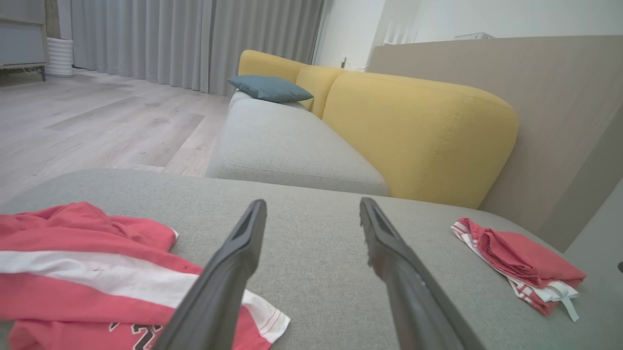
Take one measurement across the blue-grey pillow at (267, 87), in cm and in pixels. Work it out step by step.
Physical span ≈ 64.4 cm
Edges: (228, 81), (312, 95)
Span in pixels = √((312 - 228)² + (95 - 81)²) = 85 px
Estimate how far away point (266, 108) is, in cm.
129.0
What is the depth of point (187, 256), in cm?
26.2
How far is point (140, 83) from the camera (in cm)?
292.4
